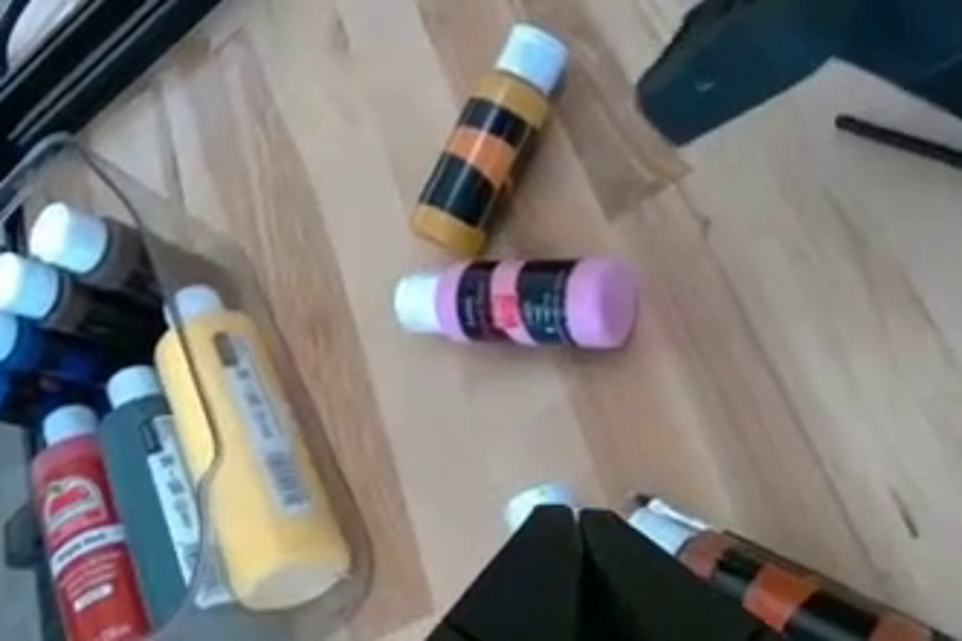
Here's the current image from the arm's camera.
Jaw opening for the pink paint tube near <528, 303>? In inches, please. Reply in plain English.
Width-wise, the pink paint tube near <528, 303> comes in at 1.2 in.
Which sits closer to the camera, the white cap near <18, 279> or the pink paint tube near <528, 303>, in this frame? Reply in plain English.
The white cap near <18, 279> and the pink paint tube near <528, 303> differ in depth, and the closer of them is the pink paint tube.
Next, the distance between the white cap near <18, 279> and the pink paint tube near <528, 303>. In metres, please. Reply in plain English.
distance from the white cap near <18, 279> to the pink paint tube near <528, 303> is roughly 0.245 m
